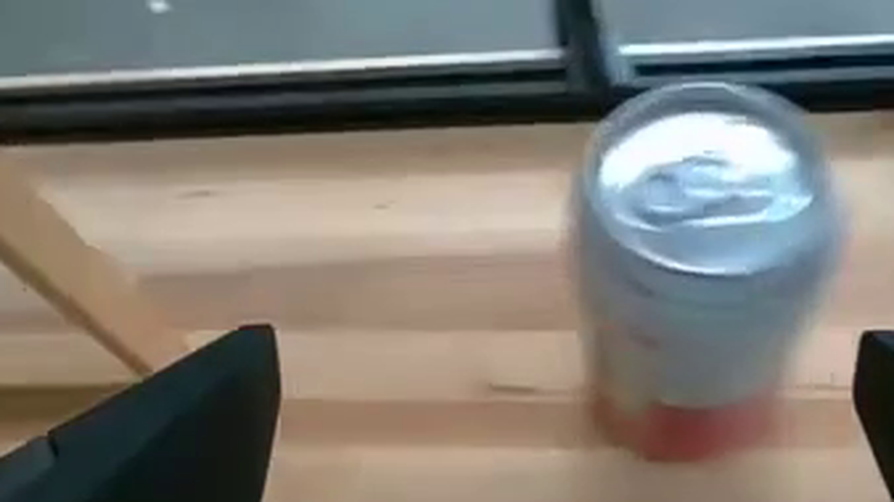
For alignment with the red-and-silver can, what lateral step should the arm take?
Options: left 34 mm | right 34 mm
right 34 mm
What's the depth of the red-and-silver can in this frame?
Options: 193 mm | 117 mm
193 mm
